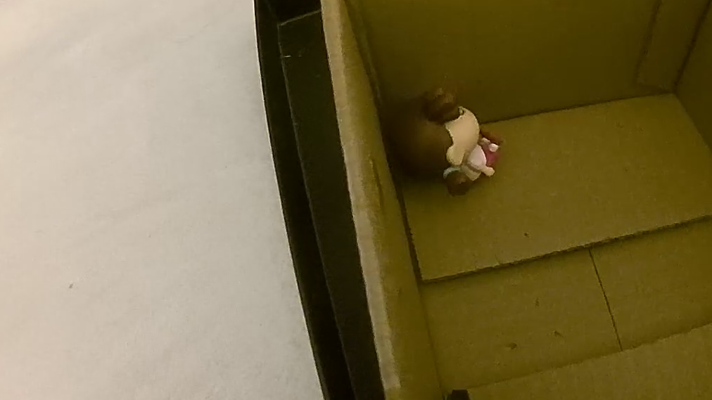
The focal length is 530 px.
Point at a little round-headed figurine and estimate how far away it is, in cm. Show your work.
Position in the image: (437, 137)
Edges: (403, 105), (477, 179)
Size in the image = √((477 − 403)² + (179 − 105)²) = 105 px
Real size ≈ 4.1 cm
Depth = focal length × real size ÷ size in the image = 530 × 4.1 ÷ 105 = 20.7 cm
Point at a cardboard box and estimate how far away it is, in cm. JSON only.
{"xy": [691, 257], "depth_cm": 19.8}
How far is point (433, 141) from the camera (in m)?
0.192
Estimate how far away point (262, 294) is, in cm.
21.6
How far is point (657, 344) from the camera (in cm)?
18.4
